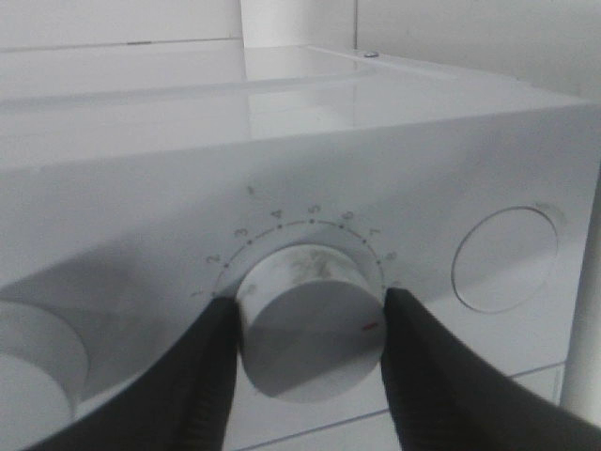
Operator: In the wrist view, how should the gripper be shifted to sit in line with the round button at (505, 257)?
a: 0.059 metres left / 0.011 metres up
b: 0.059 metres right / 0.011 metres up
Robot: b
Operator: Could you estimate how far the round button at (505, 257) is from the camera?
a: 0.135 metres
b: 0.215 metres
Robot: a
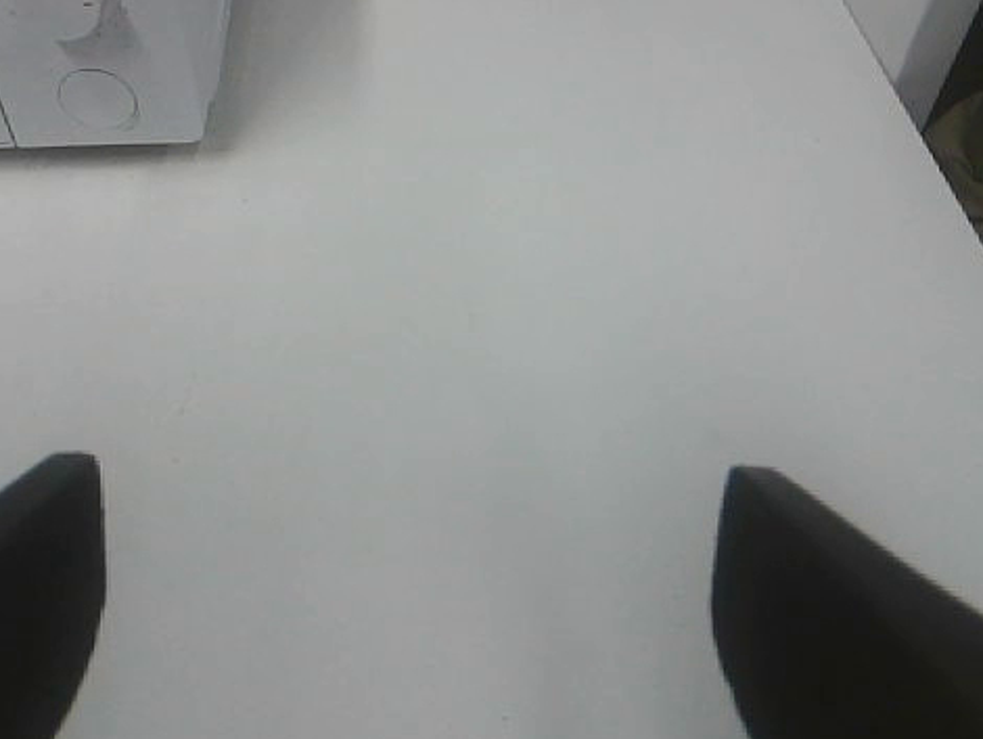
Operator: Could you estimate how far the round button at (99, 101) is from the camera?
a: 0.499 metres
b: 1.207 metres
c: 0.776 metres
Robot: a
